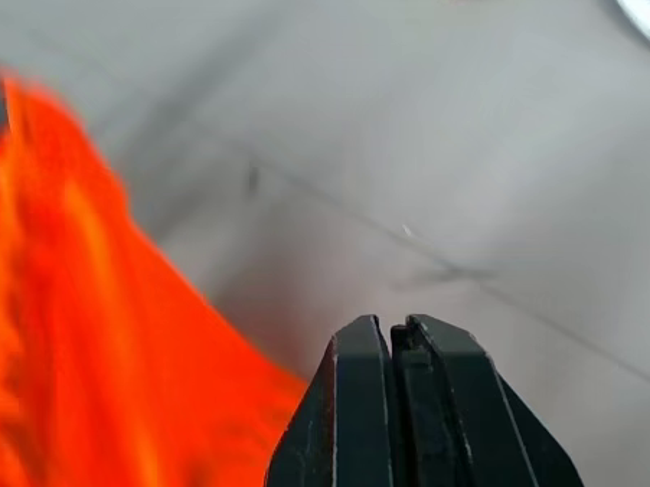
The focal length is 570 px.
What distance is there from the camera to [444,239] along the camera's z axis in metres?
0.304

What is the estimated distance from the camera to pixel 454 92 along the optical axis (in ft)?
1.169

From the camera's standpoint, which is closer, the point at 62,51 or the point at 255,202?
the point at 255,202

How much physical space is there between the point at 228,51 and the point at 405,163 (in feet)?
0.568

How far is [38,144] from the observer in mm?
163

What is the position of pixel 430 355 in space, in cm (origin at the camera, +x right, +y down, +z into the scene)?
(1.4, 1.5, 7.6)

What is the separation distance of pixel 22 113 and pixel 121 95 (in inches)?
10.96

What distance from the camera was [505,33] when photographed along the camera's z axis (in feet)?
1.227

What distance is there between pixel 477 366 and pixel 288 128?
0.311 metres

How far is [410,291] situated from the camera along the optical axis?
29.3 centimetres

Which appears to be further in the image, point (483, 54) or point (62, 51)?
point (62, 51)

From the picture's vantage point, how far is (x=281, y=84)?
0.391 metres

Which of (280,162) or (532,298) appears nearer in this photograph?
(532,298)

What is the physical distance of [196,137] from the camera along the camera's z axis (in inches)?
15.05

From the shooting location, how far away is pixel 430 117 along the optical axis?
0.350 metres

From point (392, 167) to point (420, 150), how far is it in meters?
0.020

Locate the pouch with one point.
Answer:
(55, 342)

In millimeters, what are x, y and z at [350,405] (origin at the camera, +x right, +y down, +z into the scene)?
(3, 19, 66)
